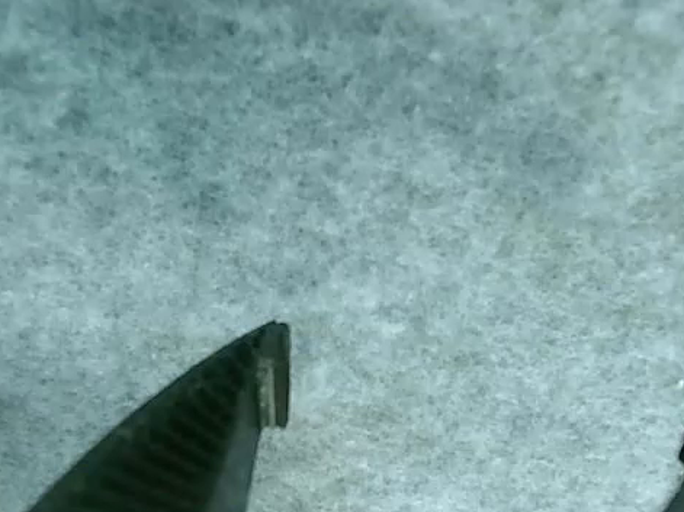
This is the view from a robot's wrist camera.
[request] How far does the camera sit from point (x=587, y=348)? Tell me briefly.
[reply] The depth of point (x=587, y=348) is 15.4 cm.
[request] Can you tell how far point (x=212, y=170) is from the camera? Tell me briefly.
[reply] The distance from the camera to point (x=212, y=170) is 13.5 cm.
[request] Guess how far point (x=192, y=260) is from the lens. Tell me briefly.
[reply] Along the camera's viewing axis, point (x=192, y=260) is 14.3 cm out.
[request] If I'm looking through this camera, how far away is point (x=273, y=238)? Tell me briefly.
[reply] Looking through the camera, point (x=273, y=238) is about 14.2 cm away.
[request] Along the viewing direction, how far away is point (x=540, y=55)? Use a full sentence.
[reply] The estimated depth of point (x=540, y=55) from the camera is 12.6 cm.
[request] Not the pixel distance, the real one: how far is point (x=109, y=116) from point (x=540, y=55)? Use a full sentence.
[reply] The segment joining point (x=109, y=116) and point (x=540, y=55) has a length of 8.6 cm.
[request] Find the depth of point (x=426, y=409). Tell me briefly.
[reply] The camera depth at point (x=426, y=409) is 15.9 cm.
